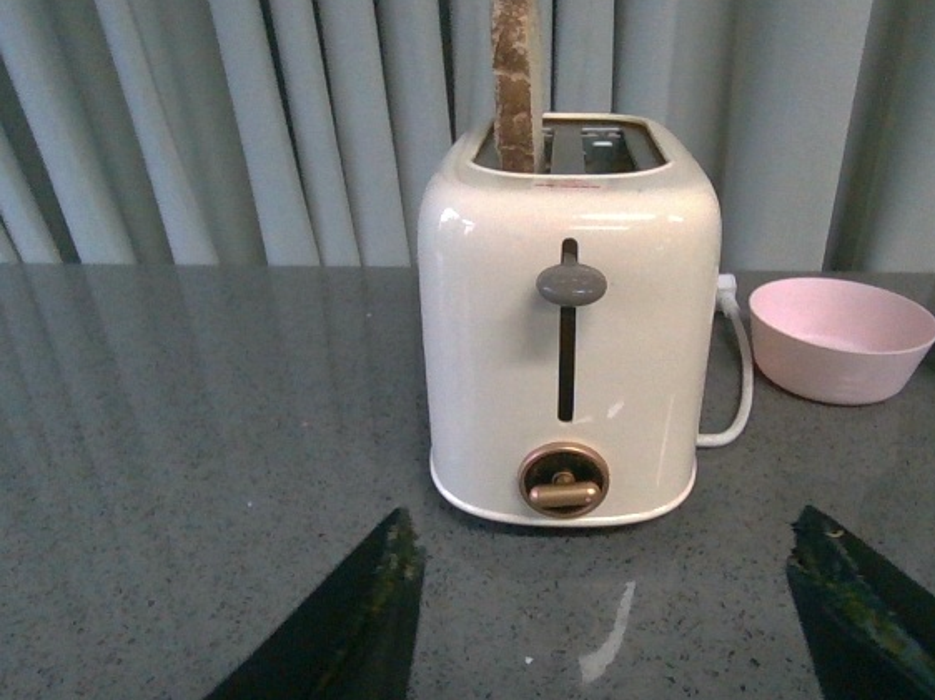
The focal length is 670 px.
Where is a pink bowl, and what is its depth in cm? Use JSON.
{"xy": [841, 363], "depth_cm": 38.9}
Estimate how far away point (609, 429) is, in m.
0.274
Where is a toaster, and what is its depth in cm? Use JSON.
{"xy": [568, 276], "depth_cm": 22.1}
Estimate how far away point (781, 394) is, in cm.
42.6
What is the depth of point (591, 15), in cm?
51.3
